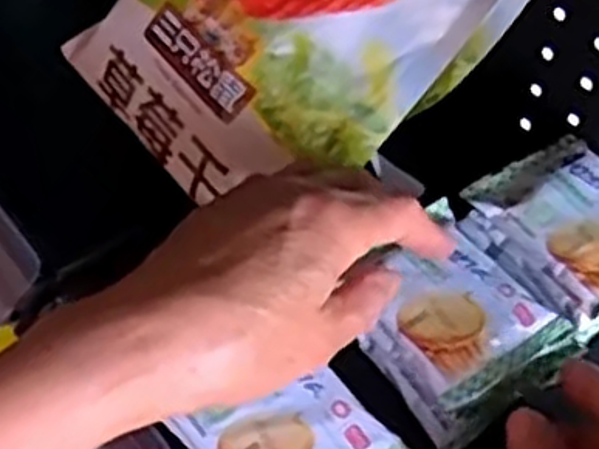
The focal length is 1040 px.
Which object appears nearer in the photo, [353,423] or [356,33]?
[353,423]

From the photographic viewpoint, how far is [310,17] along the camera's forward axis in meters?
0.469

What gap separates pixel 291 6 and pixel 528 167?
136 millimetres

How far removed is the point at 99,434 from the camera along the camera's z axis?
1.058 feet

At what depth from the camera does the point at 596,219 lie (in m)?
0.471

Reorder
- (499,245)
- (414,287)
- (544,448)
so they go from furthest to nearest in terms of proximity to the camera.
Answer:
(499,245) → (414,287) → (544,448)

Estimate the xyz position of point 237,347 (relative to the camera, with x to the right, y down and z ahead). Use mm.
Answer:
(-20, 40, 341)

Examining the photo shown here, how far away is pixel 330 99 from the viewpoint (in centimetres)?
47.1

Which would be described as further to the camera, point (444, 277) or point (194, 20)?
point (194, 20)

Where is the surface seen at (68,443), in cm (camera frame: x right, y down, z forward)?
(-7.1, 6.7, 31.8)

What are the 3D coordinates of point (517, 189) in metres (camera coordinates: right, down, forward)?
(0.101, -0.016, 0.486)

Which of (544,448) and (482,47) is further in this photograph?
(482,47)

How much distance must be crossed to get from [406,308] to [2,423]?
185 mm

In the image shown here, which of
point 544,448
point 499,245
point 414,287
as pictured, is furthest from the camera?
point 499,245

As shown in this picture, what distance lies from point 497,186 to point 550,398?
10.3cm

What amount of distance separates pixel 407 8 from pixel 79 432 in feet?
0.781

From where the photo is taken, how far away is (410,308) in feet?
1.430

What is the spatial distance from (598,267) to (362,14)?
15.0 centimetres

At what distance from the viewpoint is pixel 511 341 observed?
434mm

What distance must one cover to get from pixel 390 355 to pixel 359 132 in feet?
0.328

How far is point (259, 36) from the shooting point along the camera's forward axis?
1.562 feet

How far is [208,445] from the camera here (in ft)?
1.320

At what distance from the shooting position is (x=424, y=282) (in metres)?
0.447
